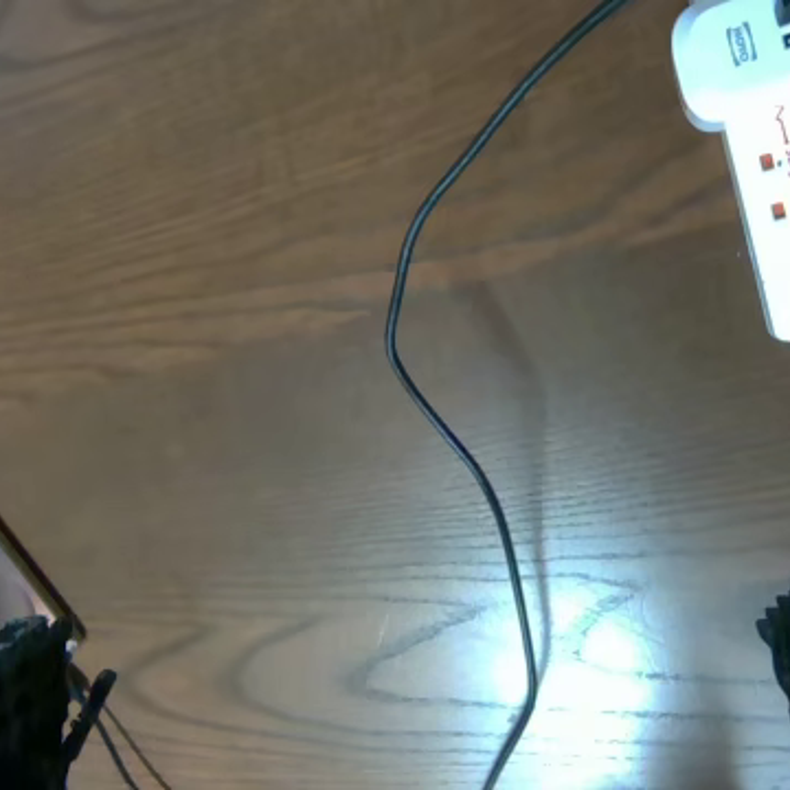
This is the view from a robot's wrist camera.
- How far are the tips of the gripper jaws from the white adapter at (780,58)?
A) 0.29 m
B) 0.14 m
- A
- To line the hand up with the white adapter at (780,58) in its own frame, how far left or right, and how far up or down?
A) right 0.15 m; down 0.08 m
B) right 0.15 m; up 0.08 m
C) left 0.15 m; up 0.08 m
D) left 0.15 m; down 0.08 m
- B
